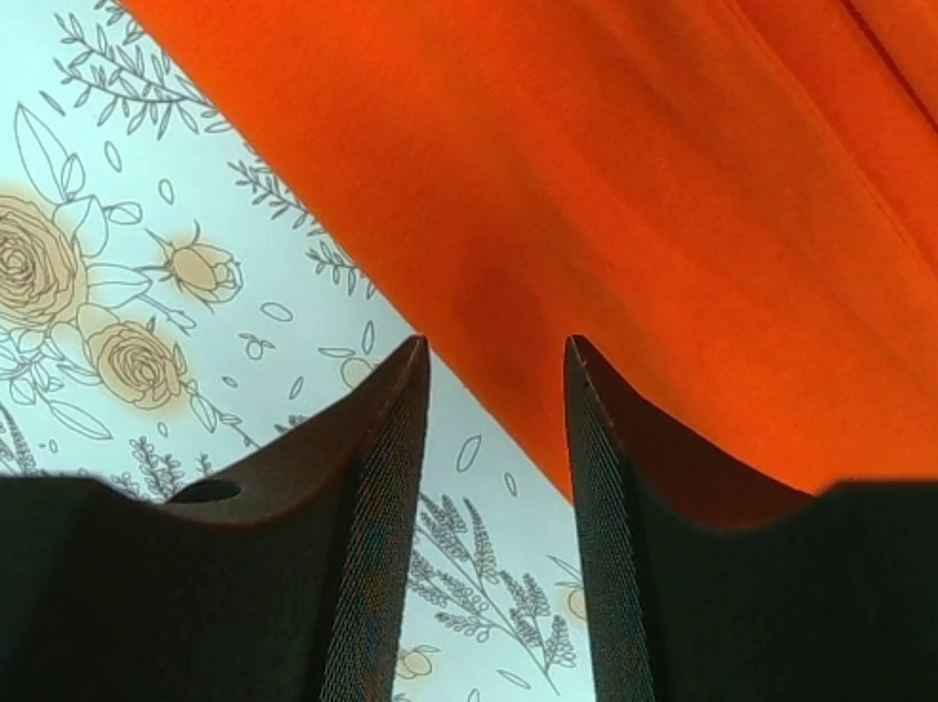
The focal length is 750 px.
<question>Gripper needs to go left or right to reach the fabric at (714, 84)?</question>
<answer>right</answer>
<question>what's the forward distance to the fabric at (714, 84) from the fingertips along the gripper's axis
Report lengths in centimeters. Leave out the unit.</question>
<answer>3</answer>
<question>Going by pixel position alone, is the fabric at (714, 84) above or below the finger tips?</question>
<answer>above</answer>
